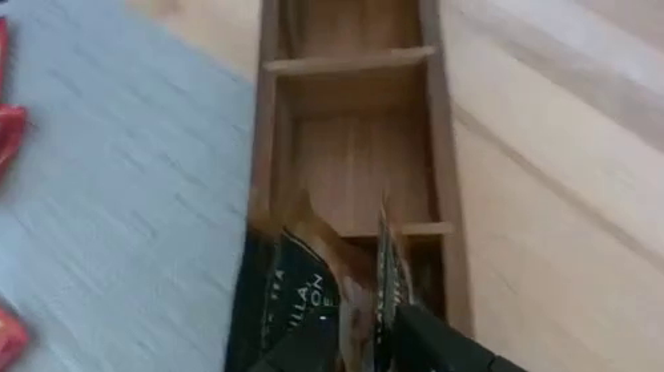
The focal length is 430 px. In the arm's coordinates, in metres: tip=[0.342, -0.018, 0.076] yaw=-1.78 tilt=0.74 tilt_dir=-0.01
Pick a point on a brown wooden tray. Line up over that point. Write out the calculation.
Brown wooden tray: pixel (353, 128)
Going straight down, the gripper lands at: (378, 353)
Gap right in the image ≈ -0.006 m
Gap up in the image ≈ 0.107 m
Image right, in the arm's axes = (cos(yaw), sin(yaw)) = (cos(-1.78), sin(-1.78)) = (-0.208, -0.978)
Image up, in the arm's axes = (-sin(yaw), cos(yaw)) = (0.978, -0.208)
Move = gap right · image right + gap up · image up = -0.006 · (-0.208, -0.978) + 0.107 · (0.978, -0.208) = (0.106, -0.016) m
Target = tip + move = (0.342, -0.018) + (0.106, -0.016) = (0.448, -0.034) m
Length of the move = √(0.106² + (-0.016)²) = 0.107 m
Lined up before moving (within 0.02 m)? 0.107 ≥ 0.02, so no
